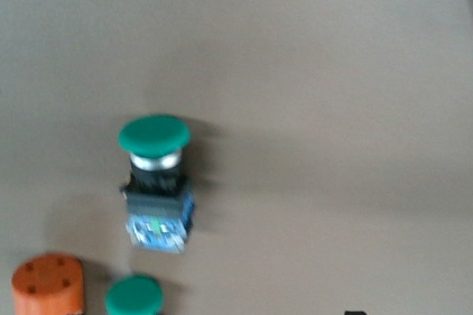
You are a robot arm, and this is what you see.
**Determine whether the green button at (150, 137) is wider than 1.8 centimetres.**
Yes.

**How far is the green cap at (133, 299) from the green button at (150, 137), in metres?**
I get 0.128 metres.

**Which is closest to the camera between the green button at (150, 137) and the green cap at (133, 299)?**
It looks like the green button is nearer.

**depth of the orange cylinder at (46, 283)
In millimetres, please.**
Estimated at 293 millimetres.

